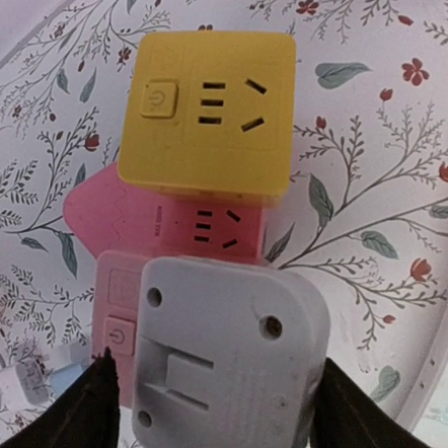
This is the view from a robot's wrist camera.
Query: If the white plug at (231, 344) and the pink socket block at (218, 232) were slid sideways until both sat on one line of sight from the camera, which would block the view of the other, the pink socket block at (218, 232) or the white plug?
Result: the white plug
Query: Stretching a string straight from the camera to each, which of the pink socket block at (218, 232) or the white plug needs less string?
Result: the white plug
